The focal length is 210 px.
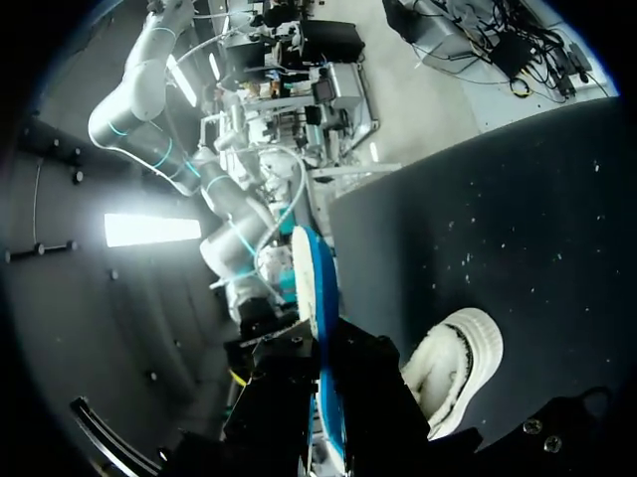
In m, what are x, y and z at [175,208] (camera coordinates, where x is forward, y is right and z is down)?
(3.200, -2.797, -0.682)

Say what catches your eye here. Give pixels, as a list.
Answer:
- insole (314, 289)

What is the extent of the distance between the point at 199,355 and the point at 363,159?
4.066 metres

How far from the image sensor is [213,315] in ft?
13.591

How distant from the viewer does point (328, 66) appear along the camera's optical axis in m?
1.383

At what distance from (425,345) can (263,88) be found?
96.64 inches

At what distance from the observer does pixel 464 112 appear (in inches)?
26.98

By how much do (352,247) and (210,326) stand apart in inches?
177.96

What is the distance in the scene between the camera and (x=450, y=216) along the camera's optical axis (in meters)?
0.182

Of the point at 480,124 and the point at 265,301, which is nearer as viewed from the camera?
the point at 265,301

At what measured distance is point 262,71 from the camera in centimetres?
145.7

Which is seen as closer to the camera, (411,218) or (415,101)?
(411,218)

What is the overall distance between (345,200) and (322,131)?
2.758 metres

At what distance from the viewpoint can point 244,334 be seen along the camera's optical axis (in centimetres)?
29.4

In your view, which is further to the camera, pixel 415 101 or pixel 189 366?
pixel 189 366

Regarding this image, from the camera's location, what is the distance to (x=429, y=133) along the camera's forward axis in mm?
986

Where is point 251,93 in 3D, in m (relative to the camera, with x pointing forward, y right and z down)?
(1.662, -0.753, -1.551)

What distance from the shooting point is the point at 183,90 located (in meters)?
2.395
